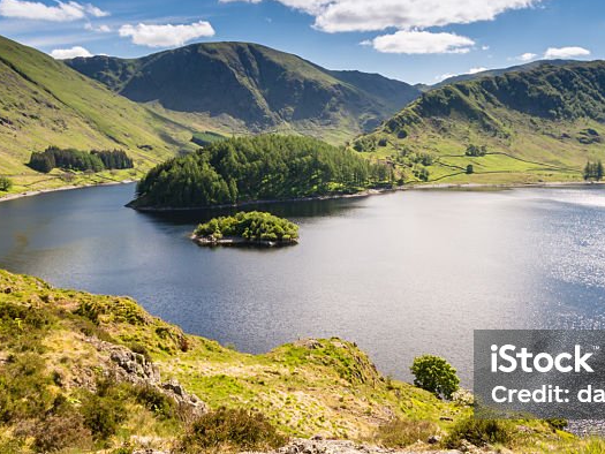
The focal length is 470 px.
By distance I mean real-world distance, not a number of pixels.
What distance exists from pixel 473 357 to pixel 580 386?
40.0 ft

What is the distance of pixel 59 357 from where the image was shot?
21442mm

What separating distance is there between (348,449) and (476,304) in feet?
219

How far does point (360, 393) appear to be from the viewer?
32151mm

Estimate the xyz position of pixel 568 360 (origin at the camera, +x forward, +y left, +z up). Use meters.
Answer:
(51.60, -31.69, -16.10)

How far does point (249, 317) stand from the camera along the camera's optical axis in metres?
71.5

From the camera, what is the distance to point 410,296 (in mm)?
77361

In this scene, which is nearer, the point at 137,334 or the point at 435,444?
the point at 435,444

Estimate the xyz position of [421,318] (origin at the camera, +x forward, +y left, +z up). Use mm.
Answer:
(67065, -17846, -13955)

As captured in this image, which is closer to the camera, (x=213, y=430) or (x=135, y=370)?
(x=213, y=430)

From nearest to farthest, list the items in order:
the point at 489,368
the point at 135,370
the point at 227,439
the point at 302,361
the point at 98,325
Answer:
the point at 227,439
the point at 135,370
the point at 98,325
the point at 302,361
the point at 489,368

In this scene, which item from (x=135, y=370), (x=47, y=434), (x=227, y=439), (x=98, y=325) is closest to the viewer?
(x=227, y=439)

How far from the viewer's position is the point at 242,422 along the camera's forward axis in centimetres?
1378

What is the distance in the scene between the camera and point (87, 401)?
1888 cm

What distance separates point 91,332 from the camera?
2680 centimetres

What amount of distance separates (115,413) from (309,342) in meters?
24.0

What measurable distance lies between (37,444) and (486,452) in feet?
45.5

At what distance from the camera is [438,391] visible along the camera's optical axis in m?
44.1

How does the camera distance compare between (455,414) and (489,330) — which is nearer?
(455,414)

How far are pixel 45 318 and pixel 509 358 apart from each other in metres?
45.1

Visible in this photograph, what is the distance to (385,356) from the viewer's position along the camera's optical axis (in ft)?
182

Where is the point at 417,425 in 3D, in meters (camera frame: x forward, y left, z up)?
(17.14, -4.46, -7.66)

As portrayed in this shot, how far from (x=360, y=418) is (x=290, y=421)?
5.33 meters
